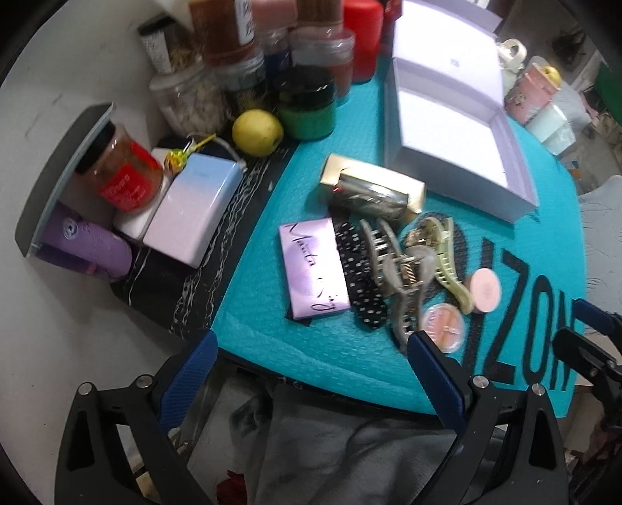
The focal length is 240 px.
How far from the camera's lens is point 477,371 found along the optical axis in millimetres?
214

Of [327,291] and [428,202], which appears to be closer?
[327,291]

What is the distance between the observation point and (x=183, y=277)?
240 millimetres

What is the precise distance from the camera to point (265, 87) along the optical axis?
0.735ft

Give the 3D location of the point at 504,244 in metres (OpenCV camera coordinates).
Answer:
(0.274, -0.026, 0.253)

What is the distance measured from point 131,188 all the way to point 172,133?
124 millimetres

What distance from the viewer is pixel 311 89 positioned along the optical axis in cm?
20.3

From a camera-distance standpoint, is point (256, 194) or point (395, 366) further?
point (256, 194)

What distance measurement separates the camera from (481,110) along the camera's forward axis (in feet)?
0.94

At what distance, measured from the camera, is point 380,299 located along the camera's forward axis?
0.710 feet

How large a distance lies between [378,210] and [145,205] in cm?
25.0

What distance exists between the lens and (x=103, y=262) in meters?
0.18

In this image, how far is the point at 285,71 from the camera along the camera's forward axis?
217 mm

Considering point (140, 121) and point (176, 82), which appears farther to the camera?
point (140, 121)

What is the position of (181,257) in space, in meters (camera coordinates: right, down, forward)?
(-0.127, -0.005, 0.214)

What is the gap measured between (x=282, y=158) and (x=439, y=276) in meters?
0.23

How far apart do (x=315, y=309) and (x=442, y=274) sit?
0.14 m
